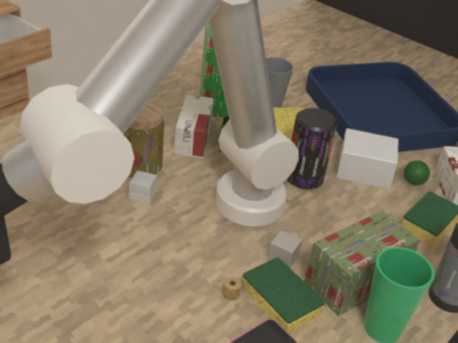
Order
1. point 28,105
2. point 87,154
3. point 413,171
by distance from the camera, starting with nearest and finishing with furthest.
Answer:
point 87,154 → point 28,105 → point 413,171

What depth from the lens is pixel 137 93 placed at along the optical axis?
25.53 inches

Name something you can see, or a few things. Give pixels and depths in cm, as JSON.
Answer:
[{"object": "ball", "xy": [416, 172], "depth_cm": 108.7}, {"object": "cup", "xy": [394, 297], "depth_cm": 77.6}]

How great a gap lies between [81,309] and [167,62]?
35.1 cm

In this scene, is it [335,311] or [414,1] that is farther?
[414,1]

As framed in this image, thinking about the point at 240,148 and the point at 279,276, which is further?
the point at 240,148

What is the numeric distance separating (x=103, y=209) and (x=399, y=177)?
50.6 centimetres

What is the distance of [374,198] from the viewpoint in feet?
3.53

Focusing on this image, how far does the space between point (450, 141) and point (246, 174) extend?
48.2 centimetres

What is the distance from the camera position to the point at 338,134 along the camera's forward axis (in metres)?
1.22

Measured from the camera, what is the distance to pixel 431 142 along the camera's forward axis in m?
1.20

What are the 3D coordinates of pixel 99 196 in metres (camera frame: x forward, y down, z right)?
(0.639, 0.024, -0.126)

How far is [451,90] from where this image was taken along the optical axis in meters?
1.40

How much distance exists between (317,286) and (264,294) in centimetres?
8.1

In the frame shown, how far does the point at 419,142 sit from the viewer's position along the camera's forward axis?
3.914 feet

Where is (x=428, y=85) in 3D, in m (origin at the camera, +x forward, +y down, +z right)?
(1.331, -0.175, 0.405)

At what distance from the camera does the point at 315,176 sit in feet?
3.46

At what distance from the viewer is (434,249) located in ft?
3.25
